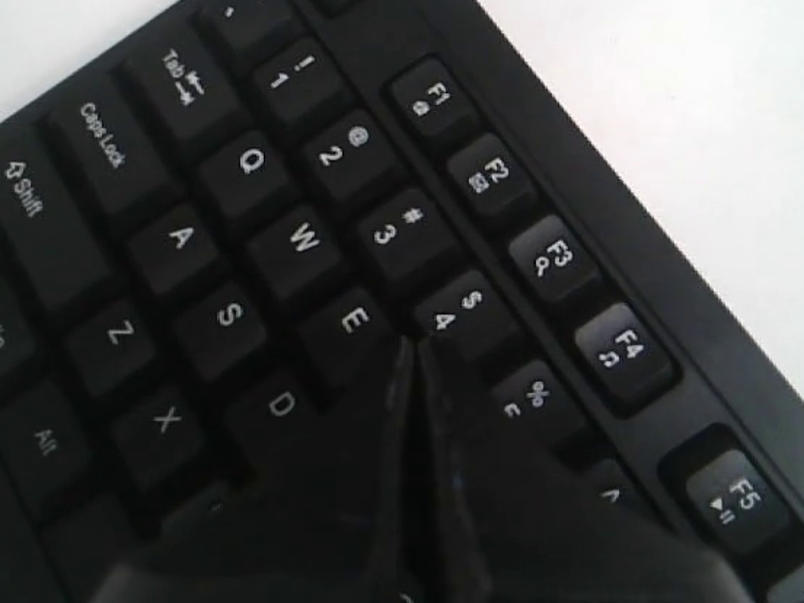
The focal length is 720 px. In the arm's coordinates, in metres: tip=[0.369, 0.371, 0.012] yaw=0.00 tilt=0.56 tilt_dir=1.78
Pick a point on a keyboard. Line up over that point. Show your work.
Keyboard: at (316, 165)
Going straight down, the gripper lands at: (417, 422)
Offset right in the picture ≈ -0.021 m
Offset up in the picture ≈ 0.047 m
Picture right, in the arm's axes = (cos(yaw), sin(yaw)) = (cos(0.00), sin(0.00)) = (1.000, 0.000)
Picture up, in the arm's axes = (-sin(yaw), cos(yaw)) = (0.000, 1.000)
Move = offset right × picture right + offset up × picture up = -0.021 × (1.000, 0.000) + 0.047 × (0.000, 1.000) = (-0.021, 0.047) m
Target = tip + move = (0.369, 0.371) + (-0.021, 0.047) = (0.348, 0.418) m
Length of the move = √((-0.021)² + 0.047²) = 0.051 m
Lined up to begin with (within 0.02 m)? 0.051 ≥ 0.02, so no
